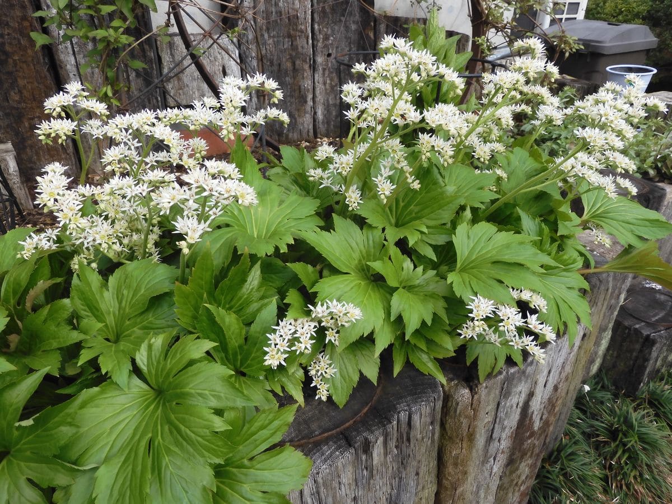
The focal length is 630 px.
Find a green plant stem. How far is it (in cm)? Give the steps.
Position in the image: (533, 182)
Edge pixels: (481, 217), (584, 145)
Apparent size = √((584 − 481)² + (217 − 145)²) = 126 px
Actual size ≈ 21.9 cm
Depth = focal length × actual size / apparent size = 630 × 21.9 / 126 = 109.5 cm
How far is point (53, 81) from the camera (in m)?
1.657
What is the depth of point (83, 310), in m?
0.920
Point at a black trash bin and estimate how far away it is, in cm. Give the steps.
Position in the image: (605, 47)
Edge pixels: (560, 63), (657, 40)
Apparent size = √((657 − 560)² + (63 − 40)²) = 100 px
Actual size ≈ 53.8 cm
Depth = focal length × actual size / apparent size = 630 × 53.8 / 100 = 338.9 cm
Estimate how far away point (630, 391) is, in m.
1.703
